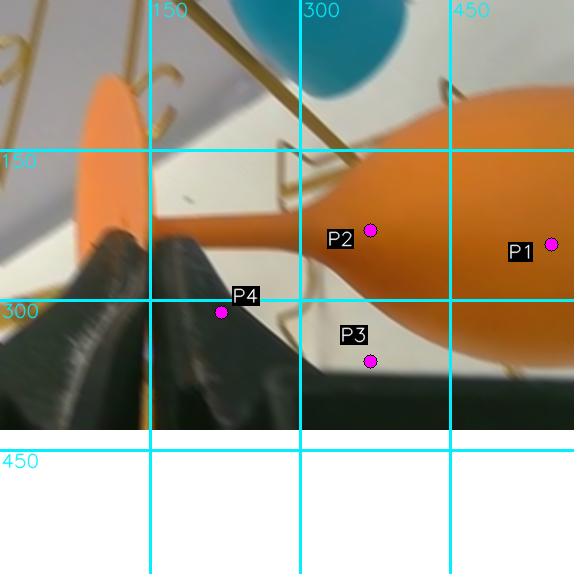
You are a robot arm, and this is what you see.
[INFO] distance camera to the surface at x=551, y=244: 15.3cm
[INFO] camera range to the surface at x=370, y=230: 16.0cm
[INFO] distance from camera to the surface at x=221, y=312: 10.0cm
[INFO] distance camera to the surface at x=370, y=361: 58.9cm
